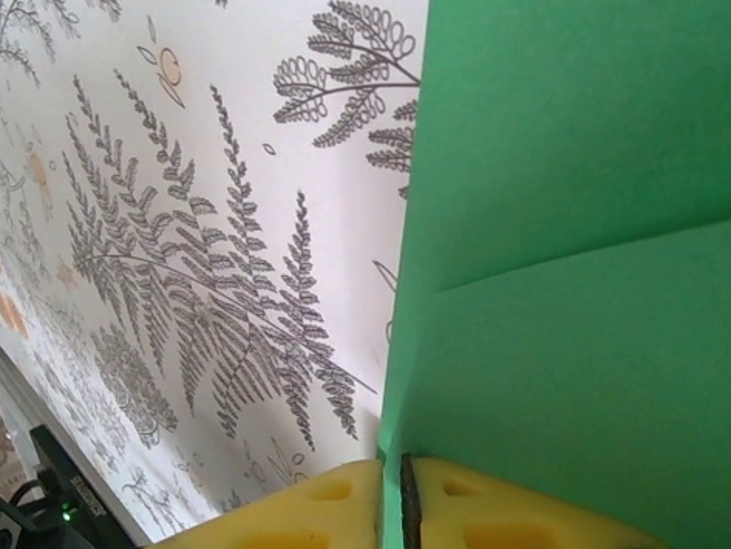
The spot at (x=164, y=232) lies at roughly 15.3 cm from the camera.
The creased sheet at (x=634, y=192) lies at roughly 5.3 cm from the camera.
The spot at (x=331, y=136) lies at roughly 9.2 cm from the camera.
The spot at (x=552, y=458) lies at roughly 7.0 cm from the camera.
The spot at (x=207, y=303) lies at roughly 15.0 cm from the camera.
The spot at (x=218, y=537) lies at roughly 6.8 cm from the camera.
